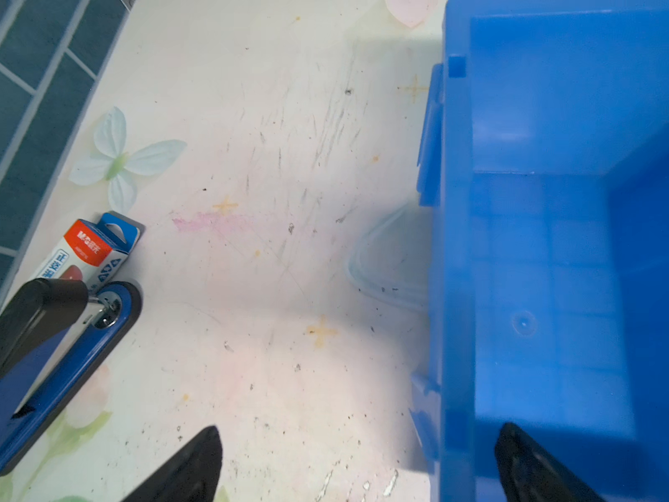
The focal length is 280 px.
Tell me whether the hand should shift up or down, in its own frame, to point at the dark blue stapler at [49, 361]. down
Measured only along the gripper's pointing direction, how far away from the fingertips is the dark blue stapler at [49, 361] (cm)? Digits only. 8.7
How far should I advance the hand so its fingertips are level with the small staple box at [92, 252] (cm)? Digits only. 15.0
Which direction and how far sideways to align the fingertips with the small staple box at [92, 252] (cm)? left 21.9
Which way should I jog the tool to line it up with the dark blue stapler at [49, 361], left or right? left
